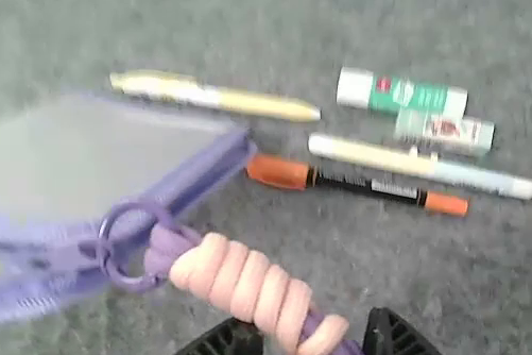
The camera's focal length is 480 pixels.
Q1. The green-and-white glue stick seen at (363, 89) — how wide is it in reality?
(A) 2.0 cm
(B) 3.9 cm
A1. A

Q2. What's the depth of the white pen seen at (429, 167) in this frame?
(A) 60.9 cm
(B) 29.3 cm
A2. B

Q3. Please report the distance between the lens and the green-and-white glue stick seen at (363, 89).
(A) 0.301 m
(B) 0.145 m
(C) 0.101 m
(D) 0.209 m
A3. A

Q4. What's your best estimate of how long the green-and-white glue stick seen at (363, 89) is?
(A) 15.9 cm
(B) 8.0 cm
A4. B

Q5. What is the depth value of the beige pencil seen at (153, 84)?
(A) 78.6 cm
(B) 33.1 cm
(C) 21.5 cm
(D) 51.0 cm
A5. B

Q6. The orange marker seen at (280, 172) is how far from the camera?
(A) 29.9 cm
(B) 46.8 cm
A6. A

